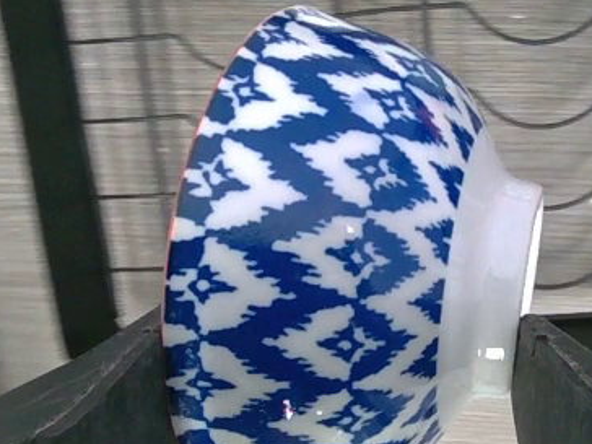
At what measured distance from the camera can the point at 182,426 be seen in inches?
4.93

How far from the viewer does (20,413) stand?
9.2 cm

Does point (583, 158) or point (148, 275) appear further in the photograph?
point (148, 275)

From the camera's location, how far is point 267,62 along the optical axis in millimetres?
128

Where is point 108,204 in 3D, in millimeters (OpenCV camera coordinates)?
(-94, -9, 367)

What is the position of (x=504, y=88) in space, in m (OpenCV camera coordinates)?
(0.095, -0.061, 0.314)

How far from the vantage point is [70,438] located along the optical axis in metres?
0.091

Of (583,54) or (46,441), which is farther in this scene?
(583,54)

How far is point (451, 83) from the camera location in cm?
14.5

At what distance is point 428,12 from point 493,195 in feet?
0.666

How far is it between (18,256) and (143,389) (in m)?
0.289

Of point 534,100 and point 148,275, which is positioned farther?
point 148,275

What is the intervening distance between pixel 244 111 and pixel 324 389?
49 mm

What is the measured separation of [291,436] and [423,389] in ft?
0.081

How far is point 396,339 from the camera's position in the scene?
4.65 inches

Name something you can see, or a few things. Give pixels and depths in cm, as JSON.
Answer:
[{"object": "blue-patterned bowl", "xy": [340, 261], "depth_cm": 11.5}]

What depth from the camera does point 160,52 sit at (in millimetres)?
347

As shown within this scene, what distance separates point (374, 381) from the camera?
11.9 cm
